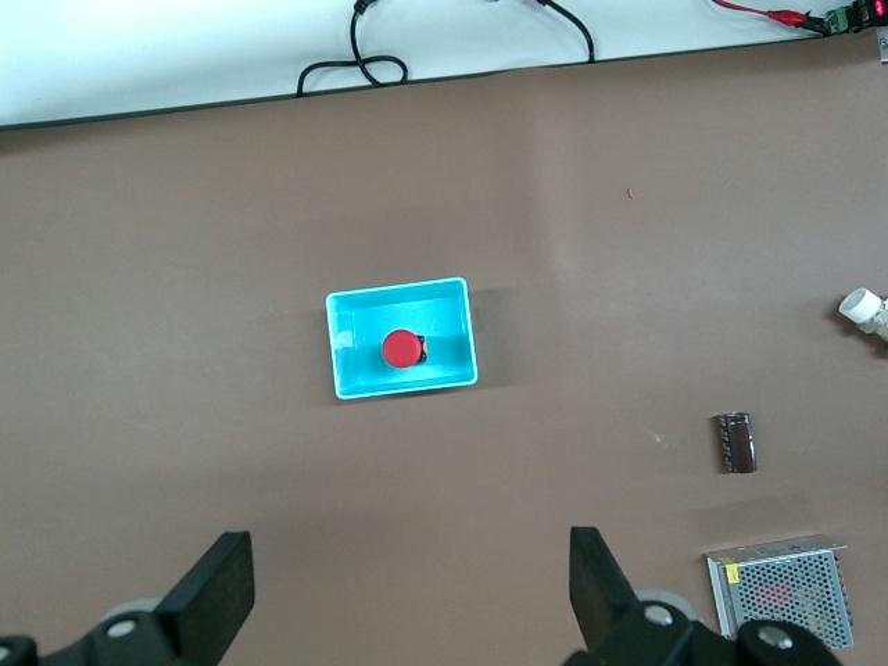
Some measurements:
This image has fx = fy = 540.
I need to move sideways to line up with the red button at column 403, row 346, and the move is 3 centimeters left.
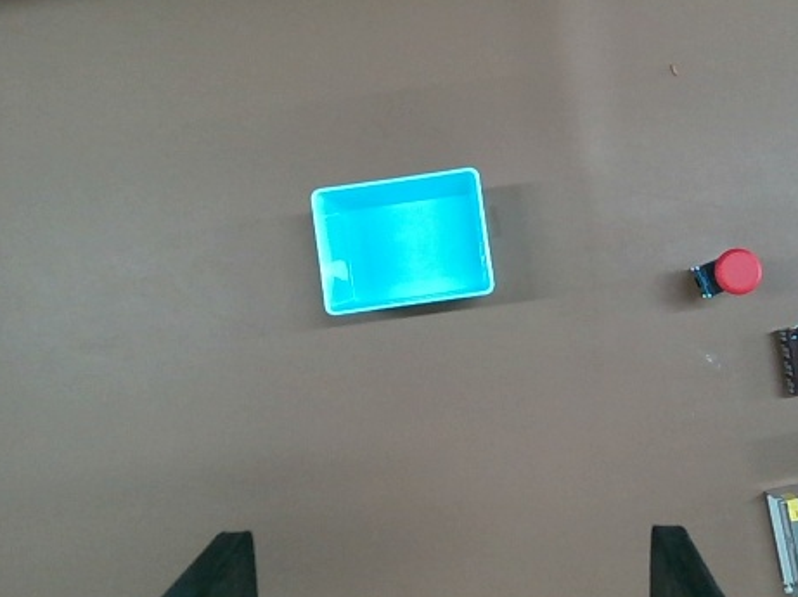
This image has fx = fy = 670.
I need to move sideways to line up with the red button at column 738, row 270, and the move is 21 centimeters right.
